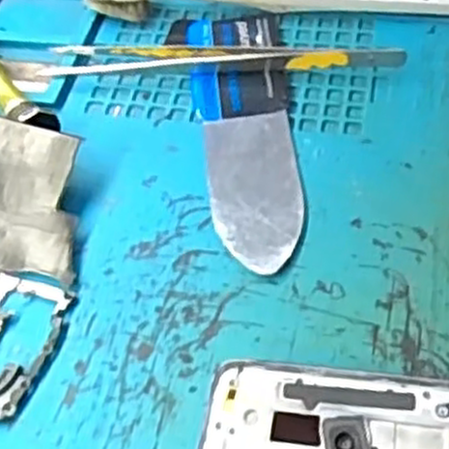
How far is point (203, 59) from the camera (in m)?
0.28
